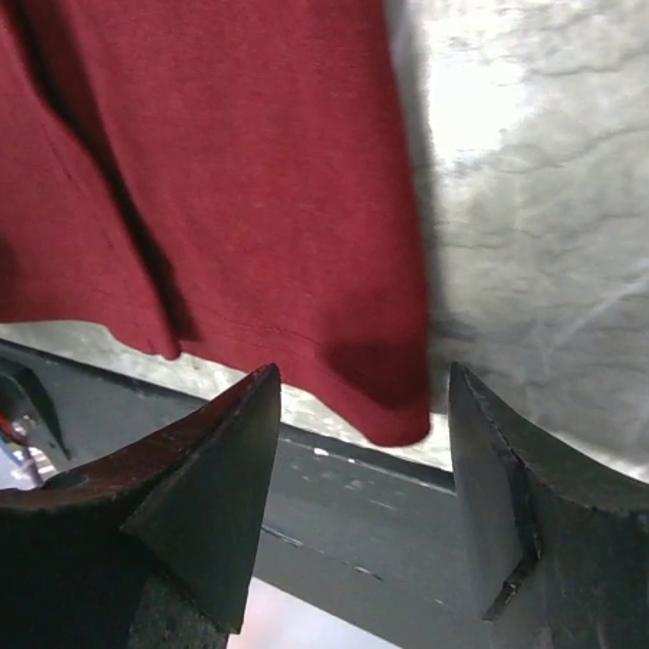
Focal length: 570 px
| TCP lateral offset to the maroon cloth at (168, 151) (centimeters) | left 5 |
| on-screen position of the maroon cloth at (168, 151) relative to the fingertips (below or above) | above |
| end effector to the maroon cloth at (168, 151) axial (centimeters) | 5 |
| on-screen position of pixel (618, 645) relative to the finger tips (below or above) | below |
